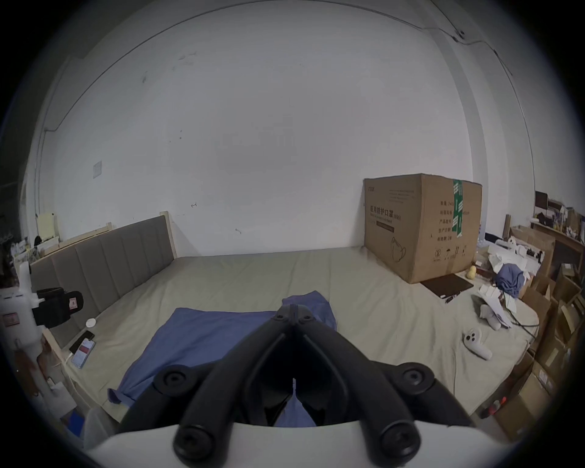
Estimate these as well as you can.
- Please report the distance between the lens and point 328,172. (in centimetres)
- Looks like 112.9 centimeters.
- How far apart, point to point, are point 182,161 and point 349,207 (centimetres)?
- The distance is about 129.2 centimeters.
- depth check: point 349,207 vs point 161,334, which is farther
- Point 349,207.
